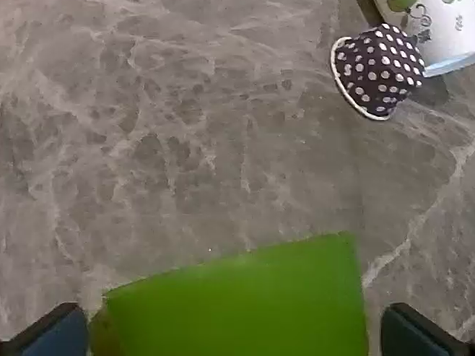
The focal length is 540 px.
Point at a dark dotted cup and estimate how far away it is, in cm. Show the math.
Position in the image: (376, 68)
Opposite edges: (347, 37), (406, 97)
Size in the image = √((406 − 347)² + (97 − 37)²) = 84 px
True size ≈ 4.2 cm
Distance from the camera = focal length × true size / size in the image = 540 × 4.2 / 84 = 27.0 cm
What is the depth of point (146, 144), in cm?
19.1
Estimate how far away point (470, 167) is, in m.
0.31
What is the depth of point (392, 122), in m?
0.28
